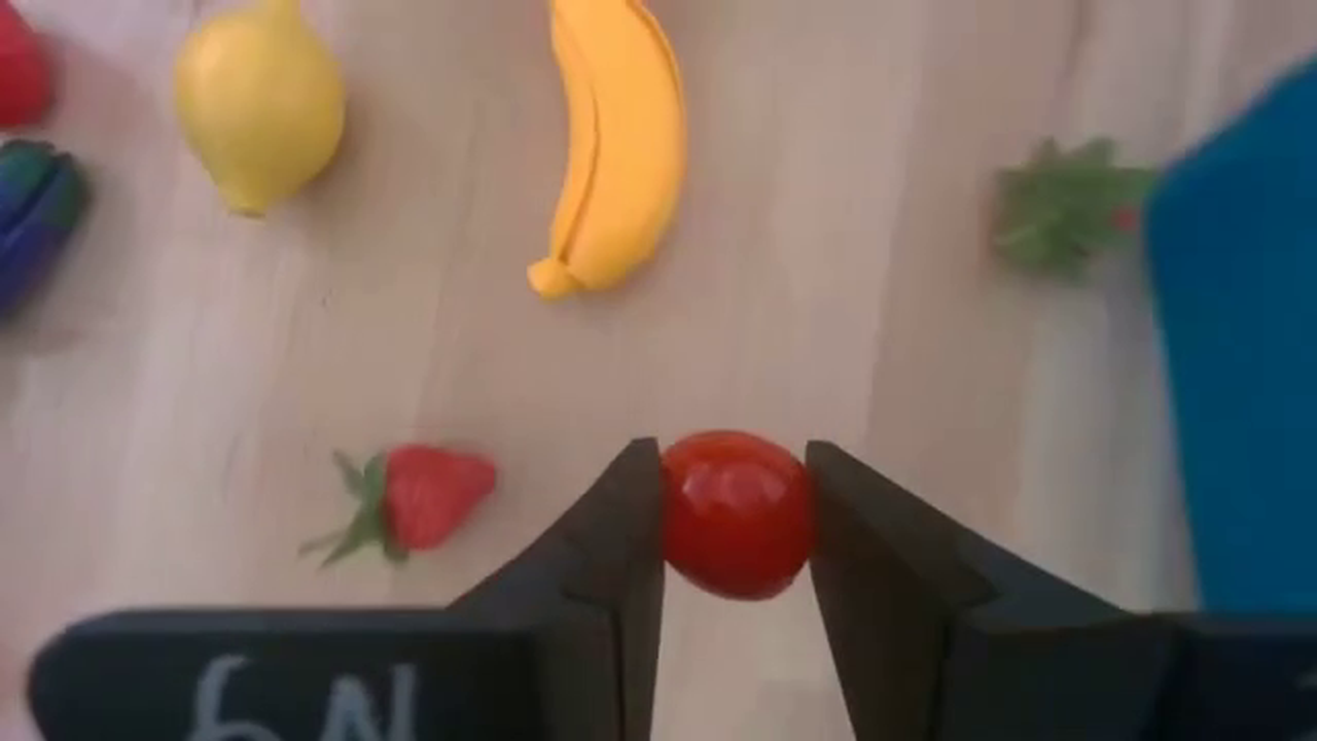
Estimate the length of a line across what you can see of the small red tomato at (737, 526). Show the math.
Real size: about 2.5 cm
Opposite edges: (737, 431), (737, 600)
Apparent size = 600 - 431 = 169 px
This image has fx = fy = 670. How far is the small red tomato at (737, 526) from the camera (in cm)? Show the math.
Distance = focal length * real size / apparent size = 670 * 2.5 / 169 = 9.9 cm
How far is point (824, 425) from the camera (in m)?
0.213
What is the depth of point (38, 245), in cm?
20.5
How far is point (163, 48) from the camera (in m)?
0.220
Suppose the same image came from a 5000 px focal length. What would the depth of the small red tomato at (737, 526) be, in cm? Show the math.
Distance = focal length * real size / apparent size = 5000 * 2.5 / 169 = 74.0 cm
